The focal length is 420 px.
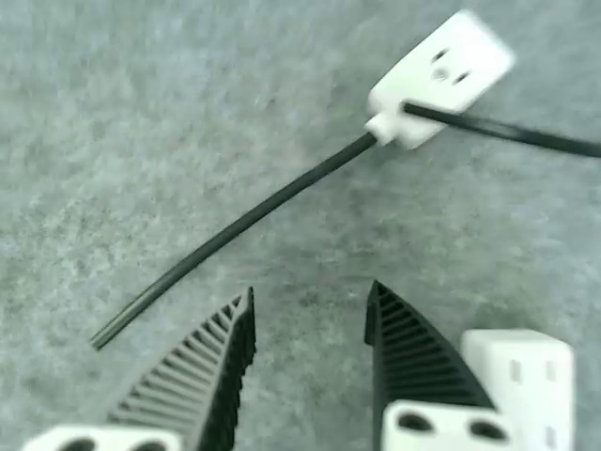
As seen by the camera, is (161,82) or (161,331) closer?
(161,331)

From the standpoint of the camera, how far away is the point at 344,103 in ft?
0.59

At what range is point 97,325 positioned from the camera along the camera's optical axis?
0.505 ft

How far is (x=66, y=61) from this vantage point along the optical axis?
0.17 metres

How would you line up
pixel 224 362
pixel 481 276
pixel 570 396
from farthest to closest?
pixel 481 276, pixel 570 396, pixel 224 362

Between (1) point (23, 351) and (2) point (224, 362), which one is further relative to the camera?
(1) point (23, 351)

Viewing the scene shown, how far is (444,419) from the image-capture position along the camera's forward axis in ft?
0.24

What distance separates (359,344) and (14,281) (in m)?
0.13

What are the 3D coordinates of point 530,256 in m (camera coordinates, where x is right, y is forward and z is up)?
(0.093, 0.172, -0.012)

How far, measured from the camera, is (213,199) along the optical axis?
0.17 metres

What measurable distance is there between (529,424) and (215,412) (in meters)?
0.11

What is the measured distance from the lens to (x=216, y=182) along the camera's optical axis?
0.17 m

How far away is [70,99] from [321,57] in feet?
0.34

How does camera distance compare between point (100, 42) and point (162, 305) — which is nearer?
point (162, 305)

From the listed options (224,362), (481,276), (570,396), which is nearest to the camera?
(224,362)

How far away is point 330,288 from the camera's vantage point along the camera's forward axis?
0.535ft

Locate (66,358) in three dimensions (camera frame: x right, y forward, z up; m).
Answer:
(-0.083, 0.151, -0.047)

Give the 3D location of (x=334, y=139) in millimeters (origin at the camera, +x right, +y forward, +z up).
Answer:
(15, 176, 36)

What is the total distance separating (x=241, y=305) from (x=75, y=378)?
80 millimetres

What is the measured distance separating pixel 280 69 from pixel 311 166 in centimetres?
4.5

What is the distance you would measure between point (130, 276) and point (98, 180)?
4.0cm

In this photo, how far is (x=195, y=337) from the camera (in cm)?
10.2

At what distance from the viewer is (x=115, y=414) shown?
3.05 inches
